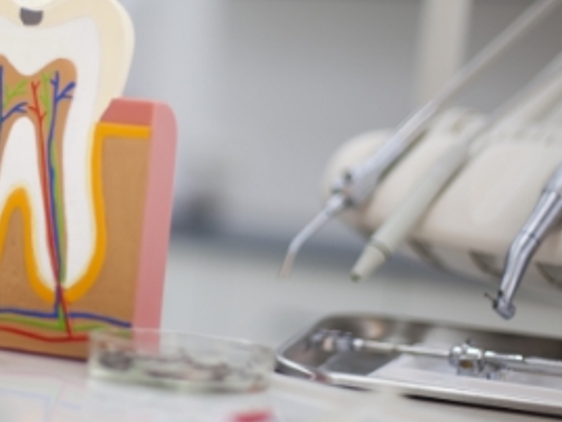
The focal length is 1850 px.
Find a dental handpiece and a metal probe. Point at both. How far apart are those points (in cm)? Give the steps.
Dental handpiece: pixel (362, 178), depth ≈ 98.8 cm
Metal probe: pixel (469, 358), depth ≈ 87.1 cm
Gap across the image ≈ 8.7 cm
Depth gap = 98.8 - 87.1 = 11.7 cm
Straight-line distance = sqrt(gap across the image^2 + depth gap^2) = sqrt(8.7^2 + 11.7^2) = 14.6 cm
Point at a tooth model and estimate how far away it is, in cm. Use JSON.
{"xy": [38, 170], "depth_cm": 86.0}
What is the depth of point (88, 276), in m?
0.844
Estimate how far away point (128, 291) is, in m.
0.836
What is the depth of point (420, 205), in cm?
93.7
